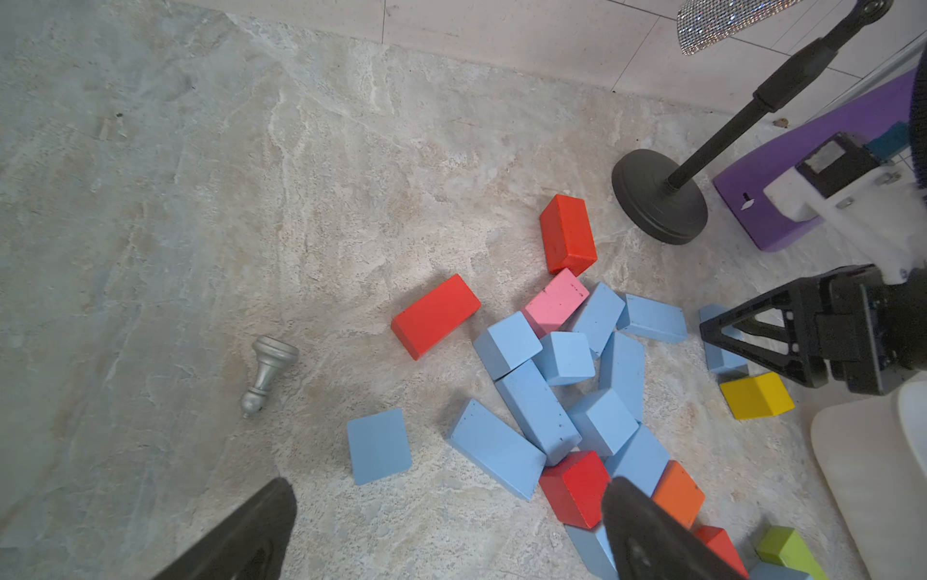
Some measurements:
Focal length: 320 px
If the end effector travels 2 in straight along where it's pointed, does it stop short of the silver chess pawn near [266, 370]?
yes

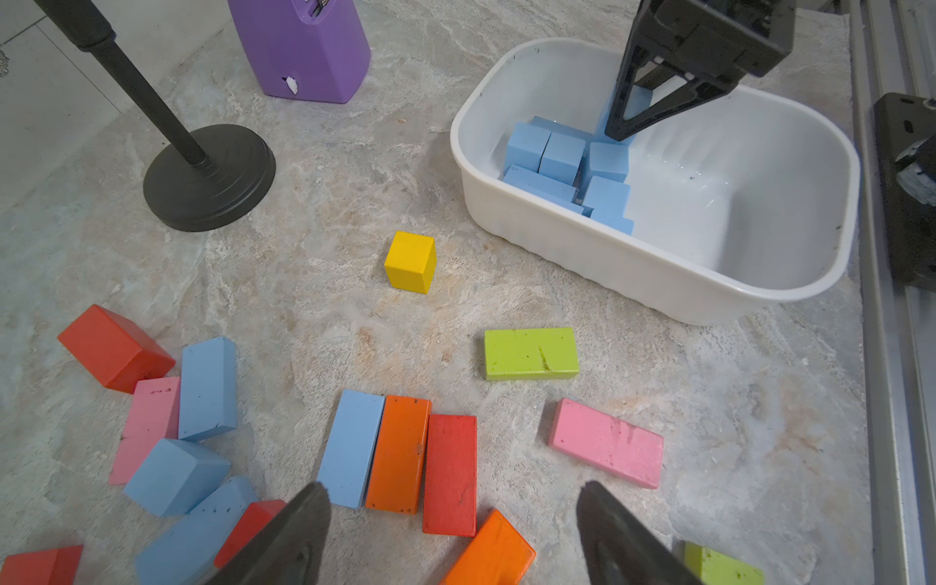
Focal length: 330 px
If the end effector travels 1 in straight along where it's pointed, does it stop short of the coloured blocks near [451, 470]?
yes

